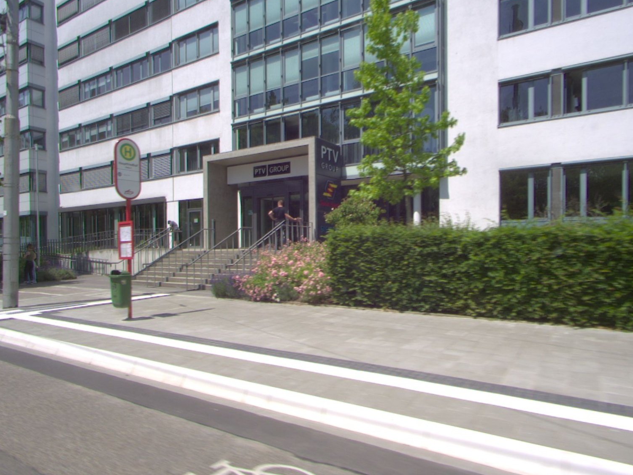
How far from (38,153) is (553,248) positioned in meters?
36.1

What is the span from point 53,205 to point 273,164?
2321 cm

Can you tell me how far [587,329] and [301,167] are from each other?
13.4m

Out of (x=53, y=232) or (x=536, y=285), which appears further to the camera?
(x=53, y=232)

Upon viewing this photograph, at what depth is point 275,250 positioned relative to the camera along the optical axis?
15.7 m

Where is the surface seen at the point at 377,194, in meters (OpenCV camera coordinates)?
(1.45, -0.97, 9.80)

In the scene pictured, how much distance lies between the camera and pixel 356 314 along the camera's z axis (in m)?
8.62

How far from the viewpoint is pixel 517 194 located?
69.4ft

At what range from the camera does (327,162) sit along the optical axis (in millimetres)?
16899

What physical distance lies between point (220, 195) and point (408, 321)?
48.1ft

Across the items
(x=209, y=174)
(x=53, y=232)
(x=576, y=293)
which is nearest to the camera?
(x=576, y=293)

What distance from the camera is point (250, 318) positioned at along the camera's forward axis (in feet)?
27.4

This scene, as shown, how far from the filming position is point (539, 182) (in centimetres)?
1727

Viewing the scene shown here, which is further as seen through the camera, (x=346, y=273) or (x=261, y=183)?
(x=261, y=183)

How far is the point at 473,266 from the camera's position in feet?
25.7

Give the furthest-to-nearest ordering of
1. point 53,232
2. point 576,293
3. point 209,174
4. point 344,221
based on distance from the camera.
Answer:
point 53,232 → point 209,174 → point 344,221 → point 576,293

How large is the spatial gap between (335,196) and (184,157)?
12336mm

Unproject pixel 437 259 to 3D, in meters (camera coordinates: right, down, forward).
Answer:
(2.47, 0.44, 8.33)

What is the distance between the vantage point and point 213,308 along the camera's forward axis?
966cm

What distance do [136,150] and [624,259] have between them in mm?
9271

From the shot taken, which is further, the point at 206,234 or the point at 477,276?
the point at 206,234

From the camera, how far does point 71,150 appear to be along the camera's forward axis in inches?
1270

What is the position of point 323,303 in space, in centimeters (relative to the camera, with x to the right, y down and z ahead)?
(18, 153, 990)
